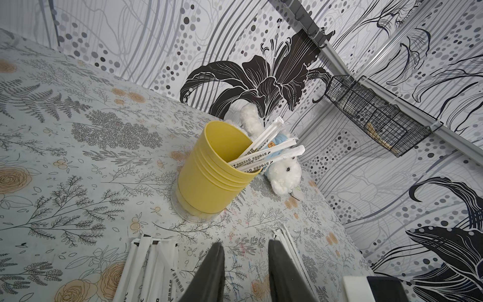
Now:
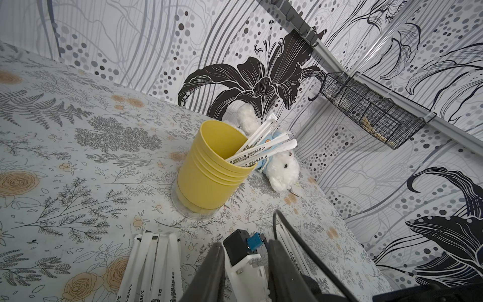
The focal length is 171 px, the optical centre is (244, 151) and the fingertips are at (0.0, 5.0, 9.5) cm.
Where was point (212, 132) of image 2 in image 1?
[216, 134]
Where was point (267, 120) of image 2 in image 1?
[273, 123]
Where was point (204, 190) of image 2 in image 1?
[206, 194]
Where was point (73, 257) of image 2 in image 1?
[65, 262]
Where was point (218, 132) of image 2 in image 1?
[222, 134]
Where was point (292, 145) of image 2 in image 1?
[299, 152]
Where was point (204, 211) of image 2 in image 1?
[204, 215]
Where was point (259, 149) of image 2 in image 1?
[264, 153]
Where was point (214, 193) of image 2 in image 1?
[216, 198]
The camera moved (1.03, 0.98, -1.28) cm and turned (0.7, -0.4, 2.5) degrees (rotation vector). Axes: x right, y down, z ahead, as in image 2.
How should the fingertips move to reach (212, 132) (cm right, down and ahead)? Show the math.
Match in image 1: (216, 134)
Lens distortion: small
Corrected for the turn = (216, 134) rotated by (-0.7, 0.4, -2.5) degrees = (217, 137)
Disparity in x = 217 − 212 = 5 px, too small to triangulate
Estimated depth ≈ 33.5 cm
Right of the camera = (x − centre x) × depth ÷ focal length = (212 − 244) × 33.5 ÷ 171 = -6.3 cm
Down from the camera = (y − centre y) × depth ÷ focal length = (132 − 151) × 33.5 ÷ 171 = -3.7 cm
Offset = (right, down, depth) − fingertips = (-6.3, -3.7, 33.5) − (0.0, 5.0, 9.5) = (-6.3, -8.7, 24.0) cm
Between the fingers? no
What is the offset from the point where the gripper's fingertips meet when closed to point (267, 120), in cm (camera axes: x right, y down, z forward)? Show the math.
Match in image 1: (273, 123)
Lens distortion: small
Corrected for the turn = (273, 123) rotated by (-0.7, 0.4, -2.5) degrees = (273, 124)
Disparity in x = 273 − 267 = 6 px, too small to triangulate
Estimated depth ≈ 33.5 cm
Right of the camera ≈ 4.5 cm
Down from the camera ≈ -5.7 cm
Offset = (right, down, depth) − fingertips = (4.5, -5.7, 33.5) − (0.0, 5.0, 9.5) = (4.5, -10.7, 24.0) cm
Between the fingers? no
